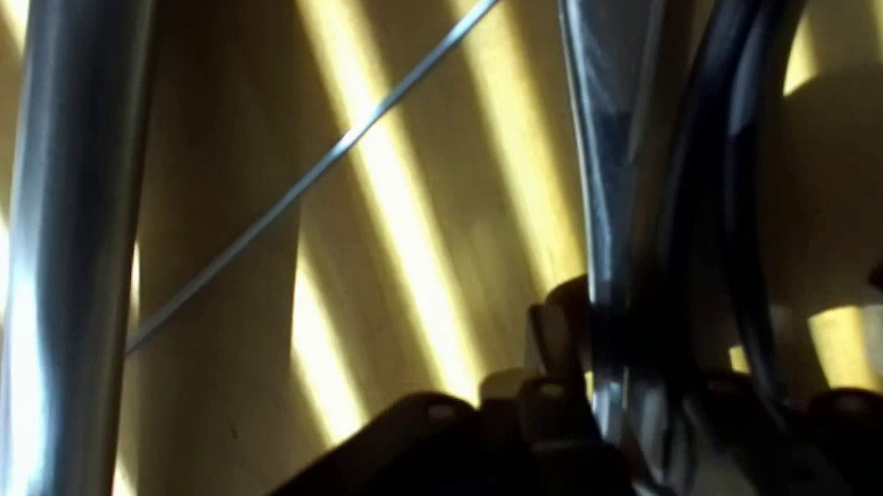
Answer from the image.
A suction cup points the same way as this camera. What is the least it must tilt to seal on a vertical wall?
78 degrees
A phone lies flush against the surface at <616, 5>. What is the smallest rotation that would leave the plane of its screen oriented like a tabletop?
2 degrees
